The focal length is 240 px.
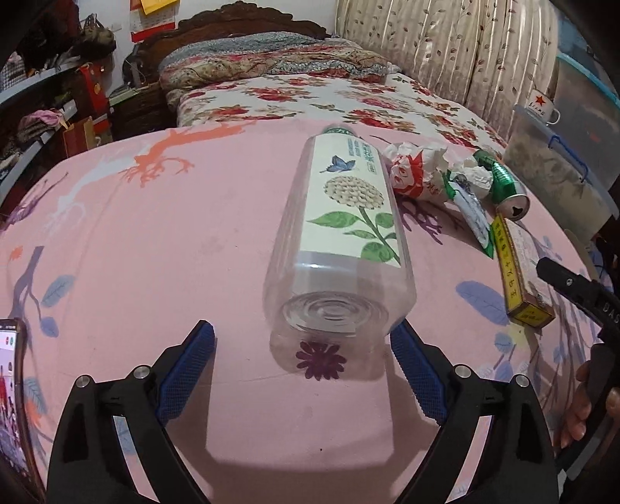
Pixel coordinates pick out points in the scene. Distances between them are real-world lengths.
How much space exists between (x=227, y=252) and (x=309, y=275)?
3.69 inches

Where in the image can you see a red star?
(539, 100)

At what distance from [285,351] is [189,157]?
24.6 centimetres

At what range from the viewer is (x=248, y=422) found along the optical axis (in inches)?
3.69

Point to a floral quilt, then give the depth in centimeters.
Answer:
(310, 101), 66.5 centimeters

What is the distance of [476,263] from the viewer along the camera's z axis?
176 mm

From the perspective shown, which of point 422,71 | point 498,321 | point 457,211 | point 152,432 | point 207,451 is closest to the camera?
point 152,432

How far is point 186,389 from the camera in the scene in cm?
7.7

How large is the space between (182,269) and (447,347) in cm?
18.2

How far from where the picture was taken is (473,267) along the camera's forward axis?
0.17m

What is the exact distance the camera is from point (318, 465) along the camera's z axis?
0.272 feet

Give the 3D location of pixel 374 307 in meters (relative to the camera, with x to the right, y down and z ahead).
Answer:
(0.026, 0.017, 0.085)

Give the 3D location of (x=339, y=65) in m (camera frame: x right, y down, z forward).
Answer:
(0.207, -1.166, 1.056)

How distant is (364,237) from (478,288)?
0.14 m

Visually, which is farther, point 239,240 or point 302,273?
point 239,240

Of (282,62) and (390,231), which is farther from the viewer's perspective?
(282,62)

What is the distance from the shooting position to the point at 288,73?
99.9 centimetres

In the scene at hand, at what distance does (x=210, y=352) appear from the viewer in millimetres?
108

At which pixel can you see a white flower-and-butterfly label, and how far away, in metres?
(348, 216), 0.095 metres

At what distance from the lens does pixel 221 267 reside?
0.488 ft
